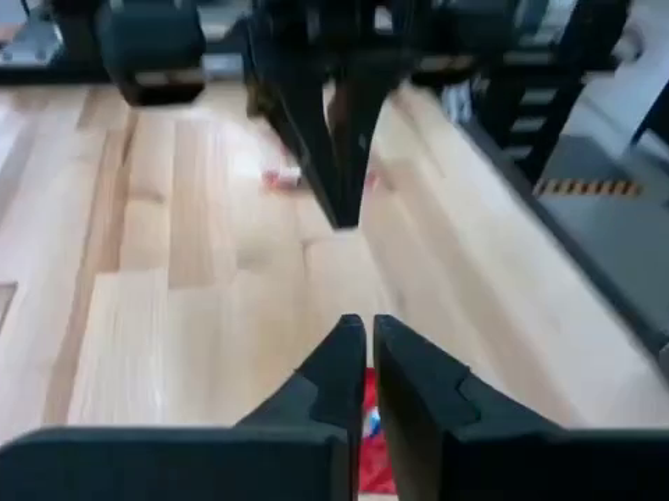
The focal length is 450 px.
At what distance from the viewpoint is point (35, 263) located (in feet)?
0.918

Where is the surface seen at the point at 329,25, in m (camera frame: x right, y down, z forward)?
(-0.002, -0.097, 0.195)

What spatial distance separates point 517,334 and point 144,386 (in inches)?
8.34

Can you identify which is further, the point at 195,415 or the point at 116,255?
the point at 116,255

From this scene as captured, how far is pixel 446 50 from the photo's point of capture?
0.707 ft

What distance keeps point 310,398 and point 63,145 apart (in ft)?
1.313

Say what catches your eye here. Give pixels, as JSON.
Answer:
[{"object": "red packet", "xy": [367, 418]}]

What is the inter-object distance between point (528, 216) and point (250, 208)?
217 millimetres

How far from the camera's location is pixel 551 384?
0.246 meters

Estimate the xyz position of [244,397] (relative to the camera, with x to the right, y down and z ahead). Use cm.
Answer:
(-4.6, 7.4, 22.7)

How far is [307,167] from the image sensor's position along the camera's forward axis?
0.216 meters

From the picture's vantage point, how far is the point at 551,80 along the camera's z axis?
22.67 inches

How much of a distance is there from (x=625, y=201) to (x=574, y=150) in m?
0.388

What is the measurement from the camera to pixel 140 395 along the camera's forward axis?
0.223m

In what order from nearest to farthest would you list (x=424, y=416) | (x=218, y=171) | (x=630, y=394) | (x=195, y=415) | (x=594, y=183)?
(x=424, y=416) < (x=195, y=415) < (x=630, y=394) < (x=218, y=171) < (x=594, y=183)

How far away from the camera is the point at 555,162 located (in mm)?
2046

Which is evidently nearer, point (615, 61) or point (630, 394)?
point (630, 394)

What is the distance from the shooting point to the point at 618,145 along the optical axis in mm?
2223
